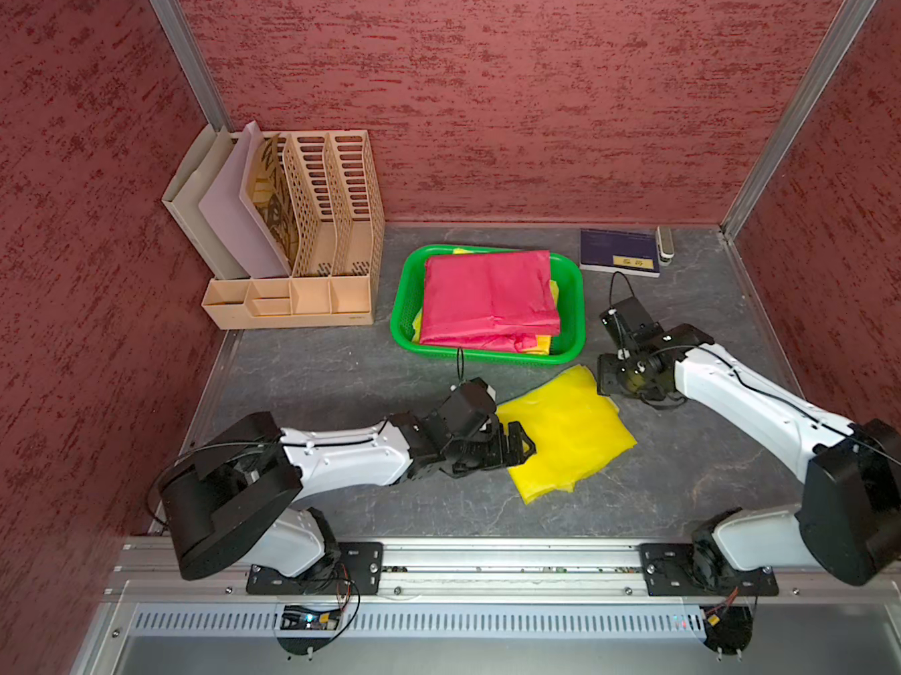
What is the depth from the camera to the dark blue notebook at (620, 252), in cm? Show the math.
True size ≈ 18.5 cm
Edges: (581, 249), (658, 254)
Size in the image = √((658 - 581)² + (254 - 249)²) = 77 px
Focal length ≈ 480 px
Depth = focal length · true size / size in the image = 480 · 18.5 / 77 = 115.3 cm
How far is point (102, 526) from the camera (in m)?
0.73
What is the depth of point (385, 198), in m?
1.20
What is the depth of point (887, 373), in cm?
79.4
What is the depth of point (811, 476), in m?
0.44
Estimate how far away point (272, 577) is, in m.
0.74
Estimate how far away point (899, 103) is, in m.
0.78
